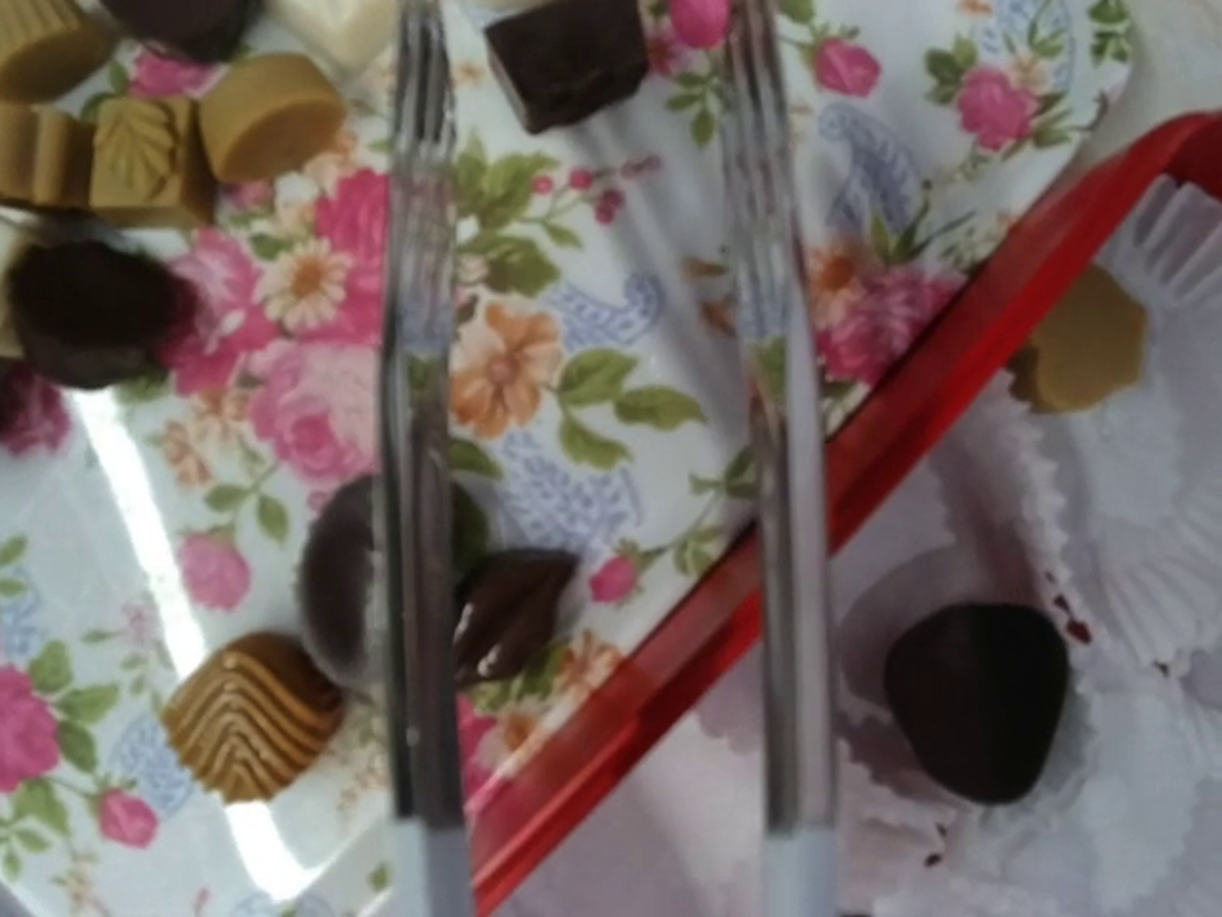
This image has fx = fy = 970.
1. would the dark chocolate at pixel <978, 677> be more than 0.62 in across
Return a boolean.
true
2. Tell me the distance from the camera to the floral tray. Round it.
7 in
